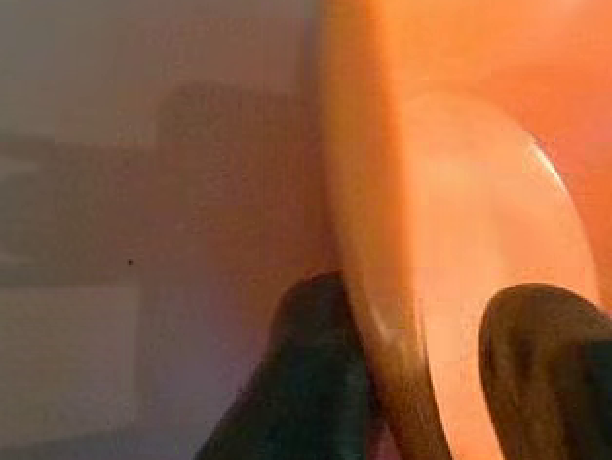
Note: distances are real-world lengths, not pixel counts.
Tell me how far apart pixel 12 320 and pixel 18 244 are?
1.1 cm

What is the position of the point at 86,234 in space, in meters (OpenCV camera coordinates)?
(-0.033, 0.001, 0.123)

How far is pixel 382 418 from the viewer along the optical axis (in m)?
0.079

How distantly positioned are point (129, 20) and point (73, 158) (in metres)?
0.030

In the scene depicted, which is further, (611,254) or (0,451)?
(611,254)

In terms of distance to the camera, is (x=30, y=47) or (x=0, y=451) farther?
(x=30, y=47)

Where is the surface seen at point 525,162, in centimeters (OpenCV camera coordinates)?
(5.7, -1.8, 20.1)

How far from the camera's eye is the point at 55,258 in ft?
0.389

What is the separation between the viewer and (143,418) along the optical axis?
0.391 ft

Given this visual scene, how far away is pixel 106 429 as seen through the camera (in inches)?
4.52

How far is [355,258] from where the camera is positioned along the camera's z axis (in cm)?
8.1

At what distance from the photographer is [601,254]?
210mm

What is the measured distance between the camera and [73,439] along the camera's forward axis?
11.2 centimetres

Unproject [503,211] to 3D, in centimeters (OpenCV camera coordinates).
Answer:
(4.9, -0.5, 19.0)

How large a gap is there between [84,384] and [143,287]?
0.059 ft

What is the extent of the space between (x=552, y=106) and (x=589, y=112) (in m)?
0.011

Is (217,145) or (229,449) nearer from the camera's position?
(229,449)

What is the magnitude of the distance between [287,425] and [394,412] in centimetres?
1.4

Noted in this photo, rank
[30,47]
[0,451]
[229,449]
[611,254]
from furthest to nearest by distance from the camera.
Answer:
[611,254] > [30,47] > [0,451] > [229,449]

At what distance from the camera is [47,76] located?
0.417 feet

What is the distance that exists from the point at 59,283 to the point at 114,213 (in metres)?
0.015

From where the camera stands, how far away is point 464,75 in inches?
7.47

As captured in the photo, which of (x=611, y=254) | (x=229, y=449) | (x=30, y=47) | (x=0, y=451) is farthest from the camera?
(x=611, y=254)
